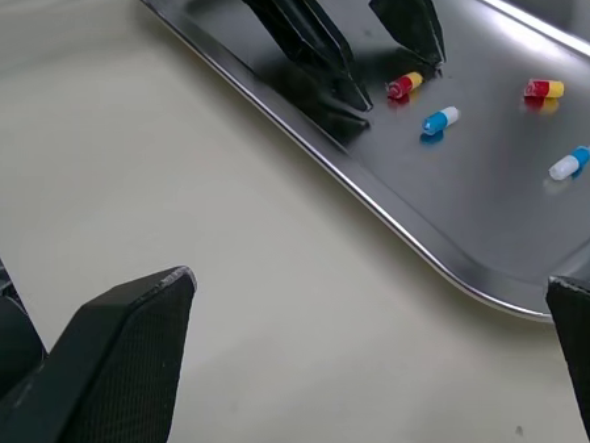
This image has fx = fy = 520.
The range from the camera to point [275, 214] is 20.4 centimeters.
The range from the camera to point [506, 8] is 30.5 centimeters.
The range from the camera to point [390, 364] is 16.0 centimeters.
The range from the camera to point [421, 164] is 22.3 centimeters.
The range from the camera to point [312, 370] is 16.0 centimeters.
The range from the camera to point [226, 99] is 25.2 centimeters.
